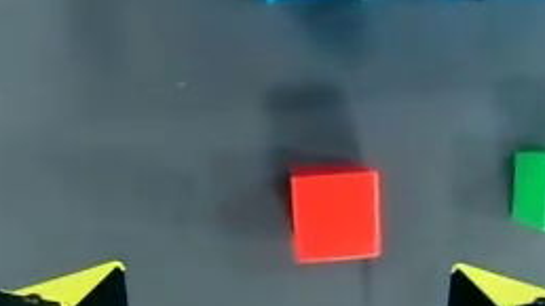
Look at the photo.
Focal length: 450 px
Wider than 4 cm? I mean the red cube.
No.
Quick one: depth of the red cube? No need to be exact.
Around 14 cm.
